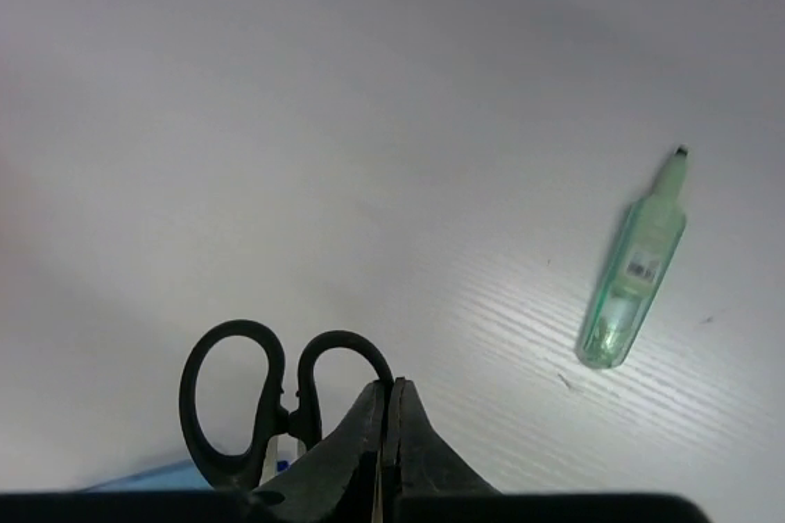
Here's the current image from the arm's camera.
Any idea how wide the green marker near (652,229) is? -> Probably around 25mm.
Tell me the distance from the viewpoint to the black-handled scissors near (239,472). -> Maybe 142mm.
Let me know the length of the green marker near (652,229). -> 117mm.
